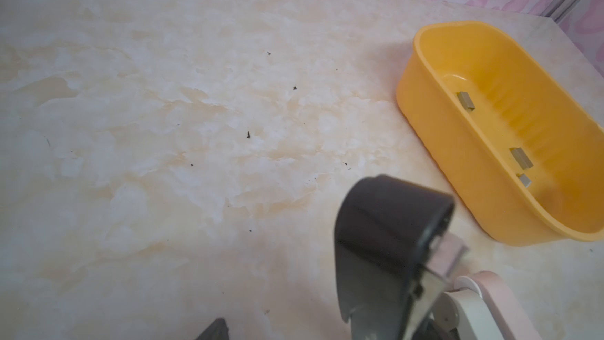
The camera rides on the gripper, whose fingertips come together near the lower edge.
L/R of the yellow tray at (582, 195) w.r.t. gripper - right
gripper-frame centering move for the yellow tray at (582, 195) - right by 291 millimetres; down by 22 millimetres
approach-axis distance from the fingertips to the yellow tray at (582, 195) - 165 millimetres
